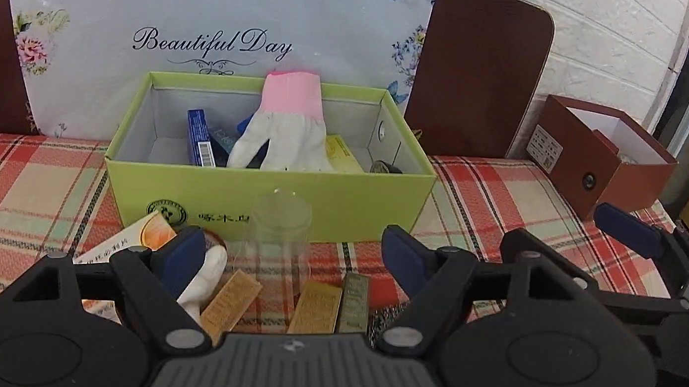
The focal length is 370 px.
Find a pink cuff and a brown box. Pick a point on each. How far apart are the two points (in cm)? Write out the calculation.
Pink cuff: pixel (291, 93), depth ≈ 38.3 cm
Brown box: pixel (580, 164), depth ≈ 41.1 cm
Offset in the image plane ≈ 42.3 cm
Depth offset = 41.1 − 38.3 = 2.8 cm
Distance = √(offset in the image plane² + depth offset²) = √(42.3² + 2.8²) = 42.4 cm
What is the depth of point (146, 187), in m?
0.280
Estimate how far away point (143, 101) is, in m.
0.354
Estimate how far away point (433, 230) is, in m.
0.373
